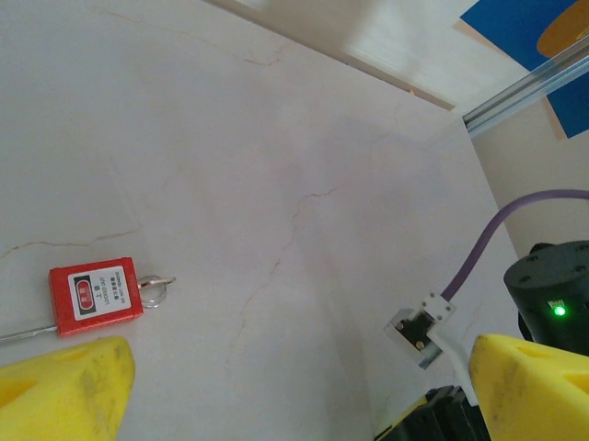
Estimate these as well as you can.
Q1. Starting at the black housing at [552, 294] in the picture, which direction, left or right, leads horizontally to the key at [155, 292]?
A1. left

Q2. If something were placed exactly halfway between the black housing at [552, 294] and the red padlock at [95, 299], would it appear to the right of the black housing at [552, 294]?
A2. no

